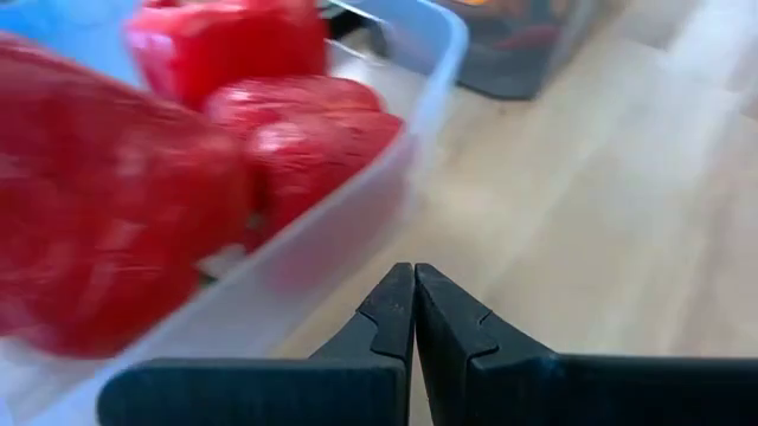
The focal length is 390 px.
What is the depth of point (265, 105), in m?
0.12
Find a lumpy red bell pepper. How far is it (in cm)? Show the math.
Position in the image: (204, 45)
Edges: (133, 54), (325, 54)
Size in pixels = 325 - 133 = 192 px
Real size: about 6.8 cm
Depth = focal length * real size / size in pixels = 390 * 6.8 / 192 = 13.8 cm
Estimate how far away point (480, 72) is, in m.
0.22
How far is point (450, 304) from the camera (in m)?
0.08
